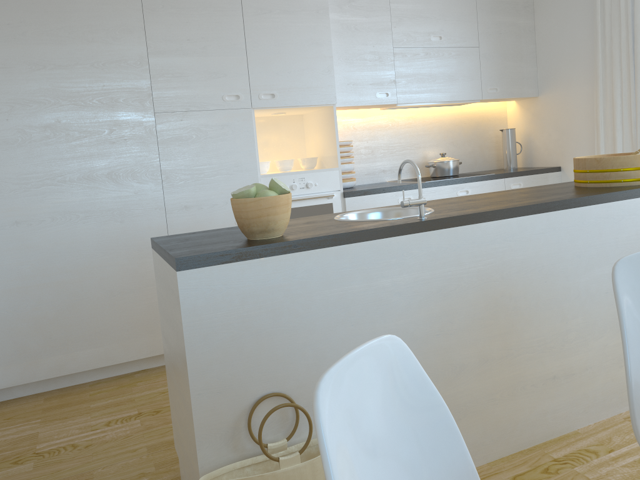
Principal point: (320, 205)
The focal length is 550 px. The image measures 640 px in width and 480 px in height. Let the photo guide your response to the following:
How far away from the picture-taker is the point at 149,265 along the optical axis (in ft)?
10.8

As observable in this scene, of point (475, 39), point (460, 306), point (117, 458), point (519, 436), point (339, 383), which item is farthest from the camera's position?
point (475, 39)

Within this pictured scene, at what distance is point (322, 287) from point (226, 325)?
326 mm

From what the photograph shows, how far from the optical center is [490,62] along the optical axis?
14.7ft

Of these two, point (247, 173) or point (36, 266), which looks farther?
point (247, 173)

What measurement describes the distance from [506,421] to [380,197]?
2.02m

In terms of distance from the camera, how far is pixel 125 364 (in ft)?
11.0

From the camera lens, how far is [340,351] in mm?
1818

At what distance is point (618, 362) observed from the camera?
2347 mm

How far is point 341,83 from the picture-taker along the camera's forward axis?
397 cm

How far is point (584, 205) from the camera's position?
223 centimetres

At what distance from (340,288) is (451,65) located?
3.04 meters

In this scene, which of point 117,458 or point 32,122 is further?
point 32,122

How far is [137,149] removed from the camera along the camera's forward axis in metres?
3.25

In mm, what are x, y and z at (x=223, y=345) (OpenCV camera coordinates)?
(-290, 422, 1659)

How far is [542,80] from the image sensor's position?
4658 mm

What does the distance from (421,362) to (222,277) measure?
79 cm

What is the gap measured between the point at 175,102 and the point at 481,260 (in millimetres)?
2117

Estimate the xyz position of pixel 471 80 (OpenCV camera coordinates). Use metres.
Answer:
(1.21, -1.00, 4.43)

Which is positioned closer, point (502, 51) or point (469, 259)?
point (469, 259)

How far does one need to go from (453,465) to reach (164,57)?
2.92 metres

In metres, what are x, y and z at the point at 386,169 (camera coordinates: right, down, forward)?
(0.55, -0.29, 4.60)

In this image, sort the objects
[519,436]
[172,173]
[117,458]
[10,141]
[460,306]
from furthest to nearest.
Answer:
[172,173]
[10,141]
[117,458]
[519,436]
[460,306]
